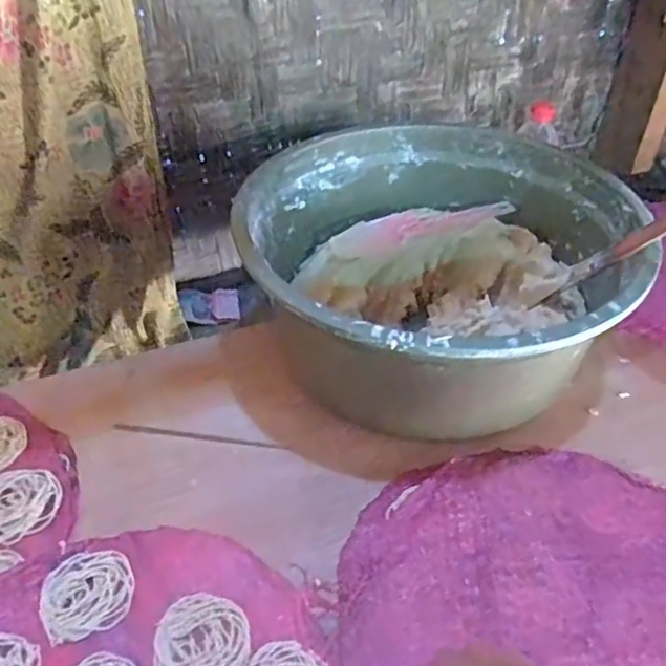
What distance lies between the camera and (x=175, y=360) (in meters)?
0.745

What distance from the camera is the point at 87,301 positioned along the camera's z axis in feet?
2.584

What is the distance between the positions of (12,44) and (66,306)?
0.957ft

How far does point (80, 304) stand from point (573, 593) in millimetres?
615

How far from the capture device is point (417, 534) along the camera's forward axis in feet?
1.826

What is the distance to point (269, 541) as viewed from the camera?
0.561 m

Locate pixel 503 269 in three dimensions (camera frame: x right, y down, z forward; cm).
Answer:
(20.7, -7.7, 77.3)

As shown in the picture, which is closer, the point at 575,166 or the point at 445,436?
the point at 445,436

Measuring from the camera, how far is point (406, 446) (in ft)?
2.141

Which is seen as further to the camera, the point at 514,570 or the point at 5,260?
the point at 5,260

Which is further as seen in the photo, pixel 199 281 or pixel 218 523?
pixel 199 281

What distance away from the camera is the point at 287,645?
0.492m

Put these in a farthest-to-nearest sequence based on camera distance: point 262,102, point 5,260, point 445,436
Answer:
point 262,102 > point 5,260 > point 445,436

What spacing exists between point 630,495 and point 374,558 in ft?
0.795

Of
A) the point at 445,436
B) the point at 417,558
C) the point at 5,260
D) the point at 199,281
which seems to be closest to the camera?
the point at 417,558

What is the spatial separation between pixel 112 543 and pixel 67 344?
1.017 ft

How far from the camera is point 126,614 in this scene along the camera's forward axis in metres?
0.515

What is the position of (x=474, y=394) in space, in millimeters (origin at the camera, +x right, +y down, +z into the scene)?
(140, 61, 636)

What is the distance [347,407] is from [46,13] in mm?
482

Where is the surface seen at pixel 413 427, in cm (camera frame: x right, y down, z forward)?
(8.2, 9.5, 65.1)

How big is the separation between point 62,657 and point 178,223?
1.798 ft

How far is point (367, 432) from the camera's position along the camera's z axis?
66.2 centimetres

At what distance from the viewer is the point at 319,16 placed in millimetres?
788
